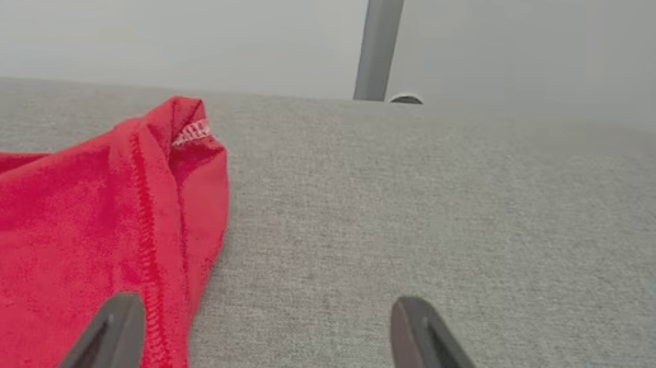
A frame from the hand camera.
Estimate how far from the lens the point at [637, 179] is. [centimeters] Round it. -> about 34 centimeters
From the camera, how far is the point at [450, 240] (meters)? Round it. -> about 0.26 meters
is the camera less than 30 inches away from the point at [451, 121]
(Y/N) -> Y
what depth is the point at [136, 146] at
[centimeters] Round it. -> about 22 centimeters
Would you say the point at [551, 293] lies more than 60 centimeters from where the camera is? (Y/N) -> N
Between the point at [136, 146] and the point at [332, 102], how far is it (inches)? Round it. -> about 7 inches
